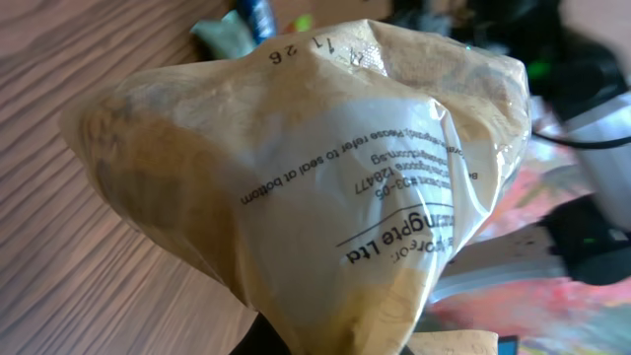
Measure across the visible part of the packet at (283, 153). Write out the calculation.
Real span ≈ 9.7 cm
Endpoints: (206, 273), (371, 20)
Span in pixels = √((371 - 206)² + (273 - 20)²) = 302 px
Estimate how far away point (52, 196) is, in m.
0.17
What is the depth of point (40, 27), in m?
0.18
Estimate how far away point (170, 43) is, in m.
0.27
